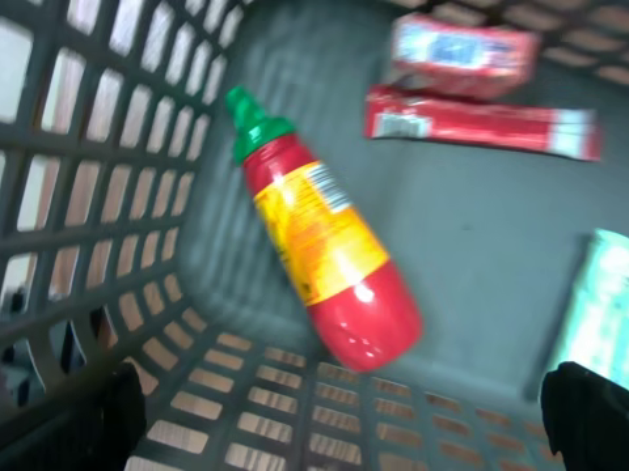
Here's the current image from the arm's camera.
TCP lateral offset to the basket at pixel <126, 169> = Left by 4.0 in.
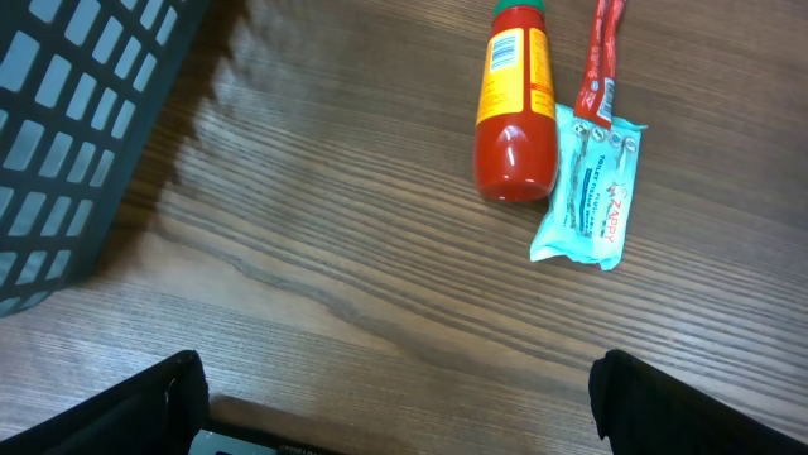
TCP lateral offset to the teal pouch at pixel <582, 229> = Right by 5.3 in.
